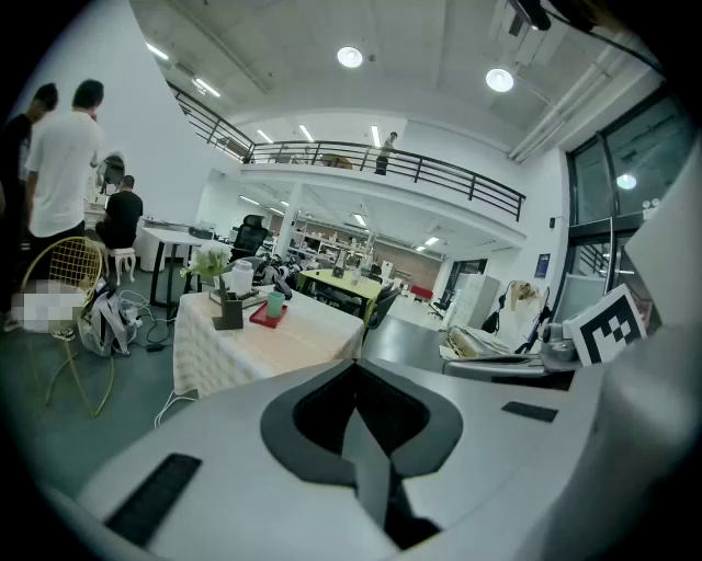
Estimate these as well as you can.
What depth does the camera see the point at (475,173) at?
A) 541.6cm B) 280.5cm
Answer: B
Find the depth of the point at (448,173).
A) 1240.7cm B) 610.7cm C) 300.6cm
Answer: C
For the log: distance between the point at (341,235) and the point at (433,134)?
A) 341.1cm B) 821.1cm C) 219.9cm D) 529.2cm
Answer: A
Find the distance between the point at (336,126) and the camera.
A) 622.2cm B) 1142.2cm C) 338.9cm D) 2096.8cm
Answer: C
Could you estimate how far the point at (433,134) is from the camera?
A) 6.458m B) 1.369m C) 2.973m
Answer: C
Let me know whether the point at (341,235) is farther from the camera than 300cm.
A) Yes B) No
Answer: A
